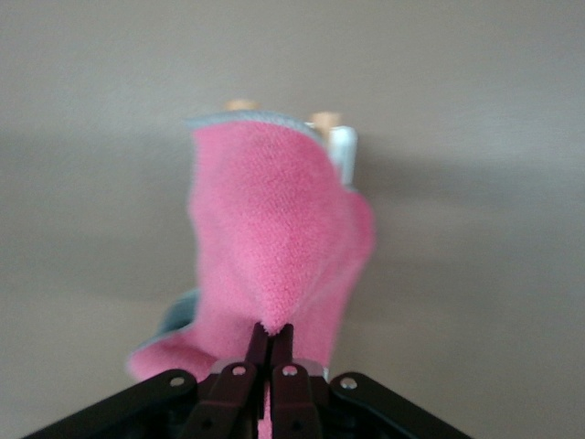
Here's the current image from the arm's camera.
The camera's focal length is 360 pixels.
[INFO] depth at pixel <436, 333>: 12.7 in
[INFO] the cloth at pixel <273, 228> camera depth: 6.0 in
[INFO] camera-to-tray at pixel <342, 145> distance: 10.7 in
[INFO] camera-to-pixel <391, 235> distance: 12.0 in
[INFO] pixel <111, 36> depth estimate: 11.1 in
